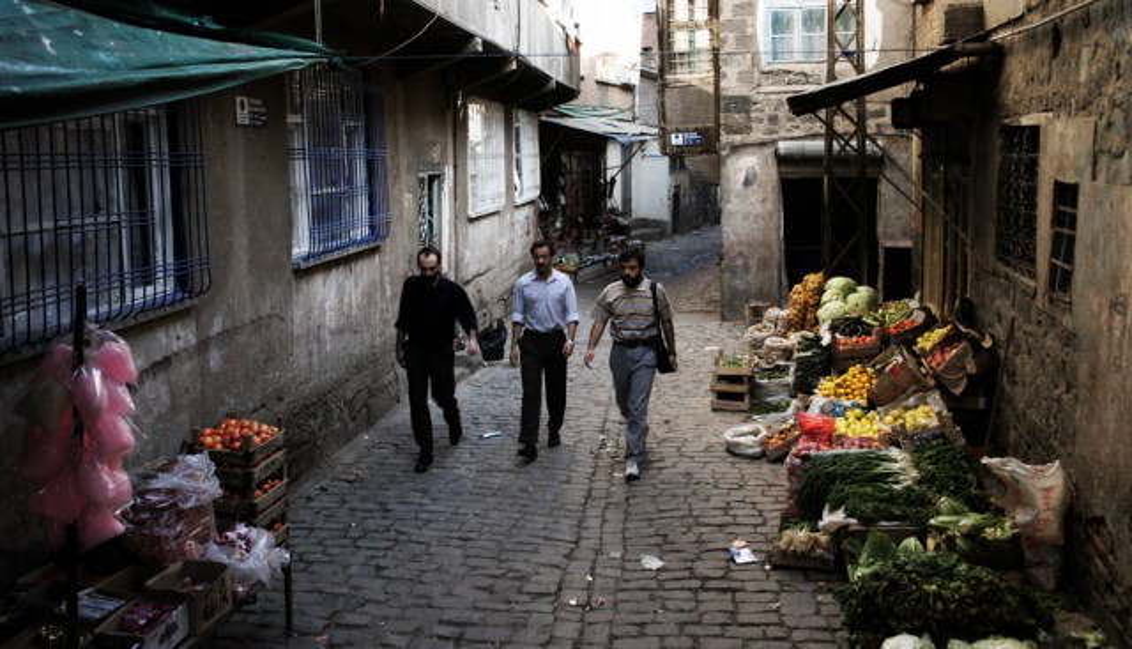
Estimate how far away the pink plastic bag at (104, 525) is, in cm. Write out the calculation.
Edge pixels: (79, 541), (123, 522)
Physical size ≈ 19.9 cm
Apparent size = √((123 - 79)² + (541 - 522)²) = 48 px
Focal length ≈ 1100 px
Depth = focal length · physical size / apparent size = 1100 · 19.9 / 48 = 456.0 cm
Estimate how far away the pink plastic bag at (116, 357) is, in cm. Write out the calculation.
Edge pixels: (113, 332), (113, 381)
Physical size ≈ 20.4 cm
Apparent size = 381 - 332 = 49 px
Depth = focal length · physical size / apparent size = 1100 · 20.4 / 49 = 458.0 cm
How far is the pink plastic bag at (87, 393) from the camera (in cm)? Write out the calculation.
Edge pixels: (80, 366), (96, 421)
Physical size ≈ 23.1 cm
Apparent size = √((96 - 80)² + (421 - 366)²) = 57 px
Depth = focal length · physical size / apparent size = 1100 · 23.1 / 57 = 445.8 cm
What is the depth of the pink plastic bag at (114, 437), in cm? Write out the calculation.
Edge pixels: (88, 435), (134, 435)
Physical size ≈ 18.9 cm
Apparent size = 134 - 88 = 46 px
Depth = focal length · physical size / apparent size = 1100 · 18.9 / 46 = 452.0 cm
